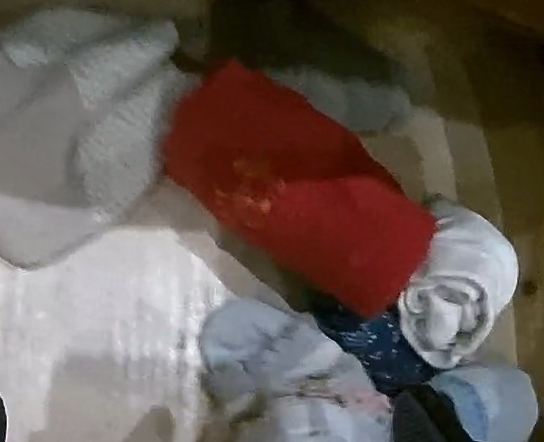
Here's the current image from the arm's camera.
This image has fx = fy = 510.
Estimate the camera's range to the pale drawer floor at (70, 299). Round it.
about 20 cm
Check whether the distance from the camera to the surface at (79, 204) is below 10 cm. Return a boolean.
false
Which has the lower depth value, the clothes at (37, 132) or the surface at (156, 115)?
the clothes at (37, 132)
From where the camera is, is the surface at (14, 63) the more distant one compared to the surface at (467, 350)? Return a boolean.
false
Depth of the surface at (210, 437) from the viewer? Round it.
about 21 cm
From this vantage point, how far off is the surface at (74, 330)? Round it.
about 20 cm
